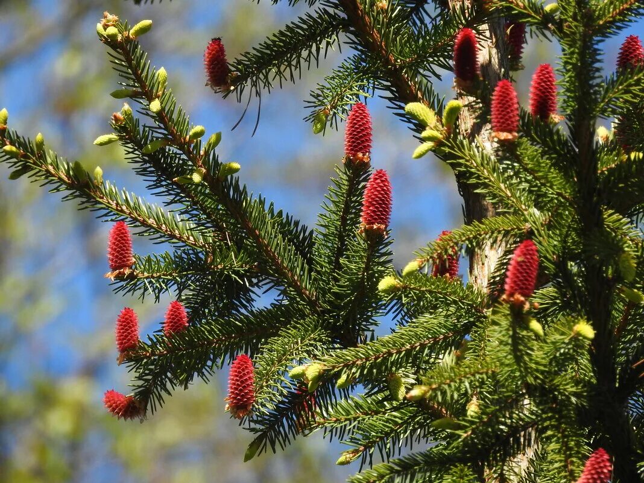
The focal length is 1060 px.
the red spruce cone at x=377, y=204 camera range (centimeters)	73.1
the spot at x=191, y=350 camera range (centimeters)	77.1
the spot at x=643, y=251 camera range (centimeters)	69.7
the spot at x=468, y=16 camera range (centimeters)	81.0
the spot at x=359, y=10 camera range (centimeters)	80.9
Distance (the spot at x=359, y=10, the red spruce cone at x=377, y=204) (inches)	6.7
